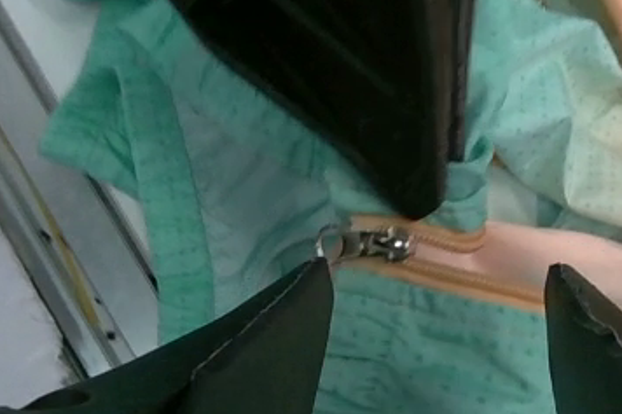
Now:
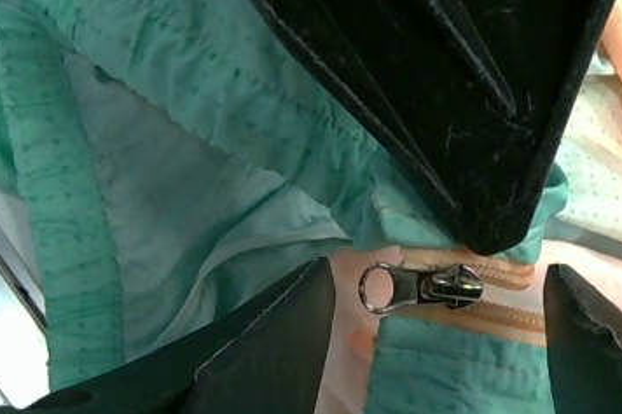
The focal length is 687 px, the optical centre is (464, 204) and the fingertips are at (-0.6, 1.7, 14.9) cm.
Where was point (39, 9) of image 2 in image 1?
[156, 64]
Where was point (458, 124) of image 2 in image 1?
[364, 112]
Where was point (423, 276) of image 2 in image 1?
[365, 236]
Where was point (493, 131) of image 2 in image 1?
[390, 116]
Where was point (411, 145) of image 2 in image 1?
[336, 131]
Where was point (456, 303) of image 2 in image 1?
[391, 256]
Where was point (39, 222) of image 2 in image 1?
[151, 218]
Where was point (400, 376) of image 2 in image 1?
[348, 315]
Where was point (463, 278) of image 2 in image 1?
[396, 237]
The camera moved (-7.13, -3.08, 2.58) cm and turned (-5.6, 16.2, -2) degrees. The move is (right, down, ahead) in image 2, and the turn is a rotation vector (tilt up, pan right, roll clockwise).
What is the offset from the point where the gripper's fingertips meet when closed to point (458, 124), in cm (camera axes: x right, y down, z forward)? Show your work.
In image 1: (364, 112)
Lens distortion: small
With the camera's turn undone = (364, 112) rotated by (5.6, -16.2, 2) degrees = (152, 23)
Shift in x = 152 - 458 = -306 px
Pixels from centre = 152 - 464 = -312 px
Depth = (focal length * move right - pixels from centre * move ahead) / shift = (687 * (-7.13) - (-312) * 2.58) / (-306) = (-4898.31 - (-804.96)) / (-306) = -4093.35 / (-306) = 13.4 cm
Right of the camera = (x - centre x) * depth / focal length = (458 - 464) * 13.4 / 687 = -0.1 cm
Down from the camera = (y - centre y) * depth / focal length = (124 - 204) * 13.4 / 687 = -1.6 cm
Offset = (right, down, depth) - fingertips = (-0.1, -1.6, 13.4) - (-0.6, 1.7, 14.9) = (0.5, -3.3, -1.5) cm
Would the fingertips close on that exact spot? no
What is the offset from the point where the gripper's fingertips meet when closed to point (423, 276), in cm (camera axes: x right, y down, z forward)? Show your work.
In image 1: (365, 236)
Lens distortion: small
With the camera's turn undone = (365, 236) rotated by (5.6, -16.2, 2) degrees = (152, 161)
Shift in x = 152 - 423 = -271 px
Pixels from centre = 152 - 464 = -312 px
Depth = (focal length * move right - pixels from centre * move ahead) / shift = (687 * (-7.13) - (-312) * 2.58) / (-271) = (-4898.31 - (-804.96)) / (-271) = -4093.35 / (-271) = 15.1 cm
Right of the camera = (x - centre x) * depth / focal length = (423 - 464) * 15.1 / 687 = -0.9 cm
Down from the camera = (y - centre y) * depth / focal length = (276 - 204) * 15.1 / 687 = 1.6 cm
Offset = (right, down, depth) - fingertips = (-0.9, 1.6, 15.1) - (-0.6, 1.7, 14.9) = (-0.3, -0.1, 0.2) cm
Would the fingertips close on that exact spot? yes
